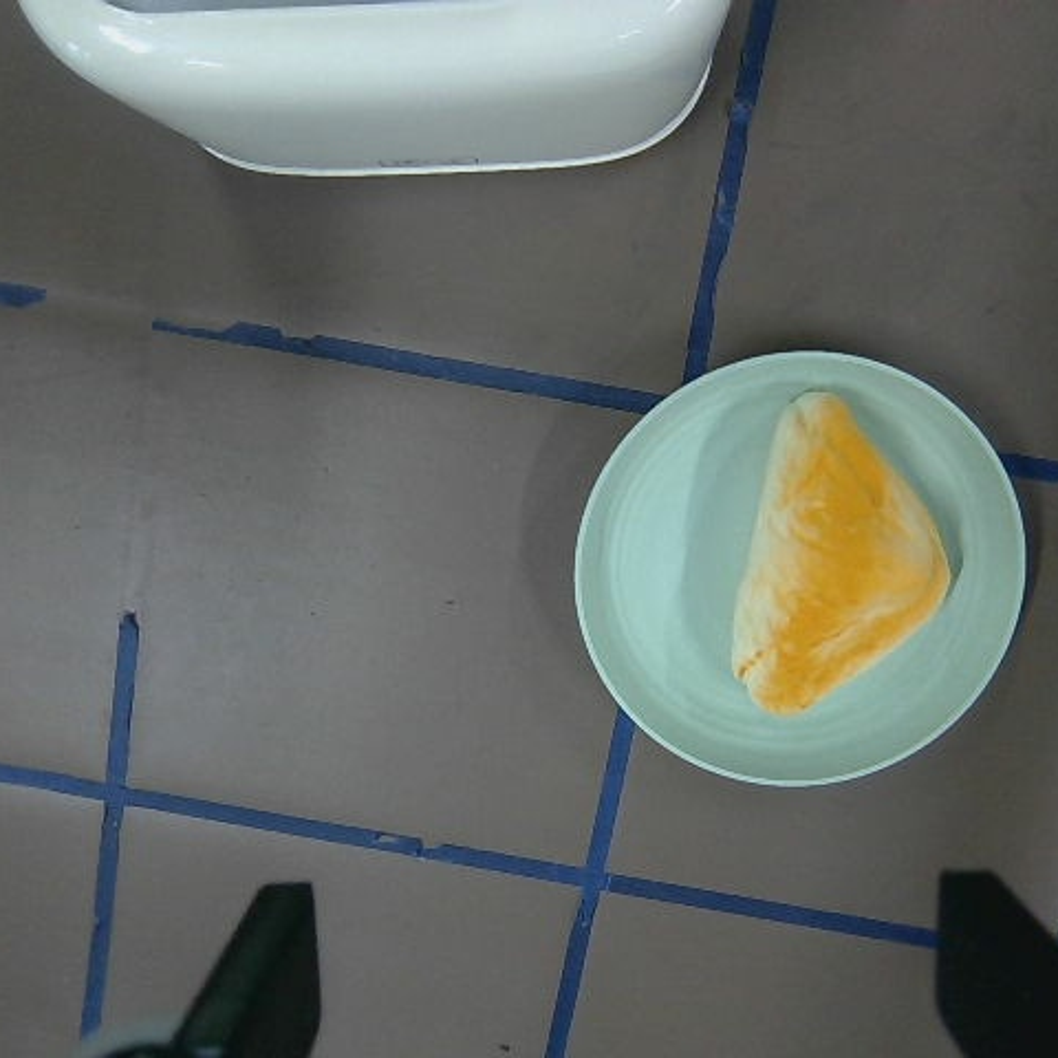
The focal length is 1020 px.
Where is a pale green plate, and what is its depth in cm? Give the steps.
Position in the image: (668, 516)
Edges: (576, 568), (1023, 568)
Apparent size = 1023 - 576 = 447 px
True size: about 20.0 cm
Depth = focal length * true size / apparent size = 1020 * 20.0 / 447 = 45.6 cm
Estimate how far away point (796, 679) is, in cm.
45.3
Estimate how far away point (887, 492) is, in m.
0.43
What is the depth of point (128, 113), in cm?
45.6
